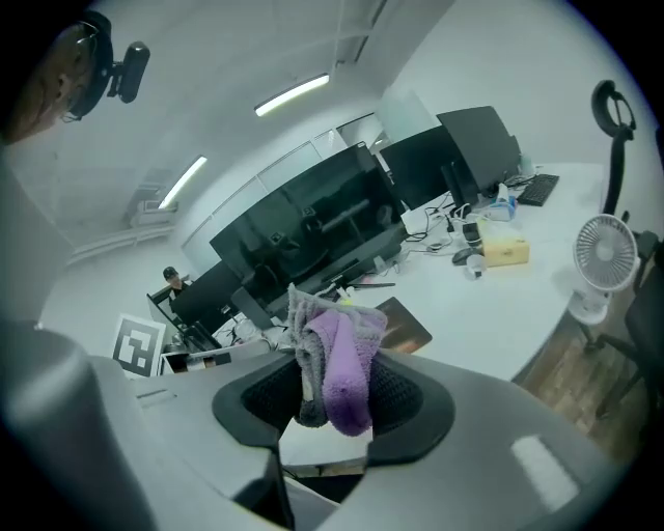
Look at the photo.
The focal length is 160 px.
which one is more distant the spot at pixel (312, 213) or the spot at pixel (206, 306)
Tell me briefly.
Probably the spot at pixel (206, 306).

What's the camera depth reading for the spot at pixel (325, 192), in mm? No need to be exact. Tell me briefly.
About 468 mm from the camera.

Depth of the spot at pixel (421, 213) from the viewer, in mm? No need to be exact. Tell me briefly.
Looks like 911 mm.

